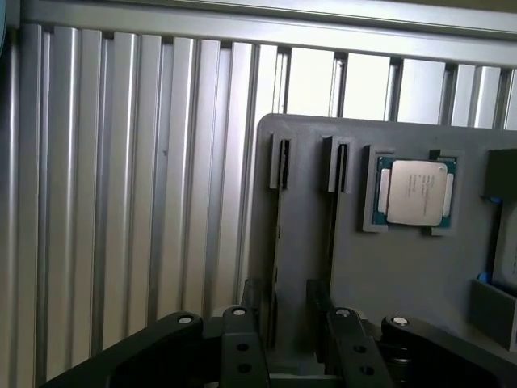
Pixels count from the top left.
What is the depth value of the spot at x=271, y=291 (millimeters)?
223mm.
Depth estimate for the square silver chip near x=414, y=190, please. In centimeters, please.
Roughly 21cm from the viewpoint.
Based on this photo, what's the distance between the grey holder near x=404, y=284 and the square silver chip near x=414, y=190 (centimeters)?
Straight line: 7cm.
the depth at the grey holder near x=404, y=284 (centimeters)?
Somewhere near 23cm.
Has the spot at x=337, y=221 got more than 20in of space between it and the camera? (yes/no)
No.
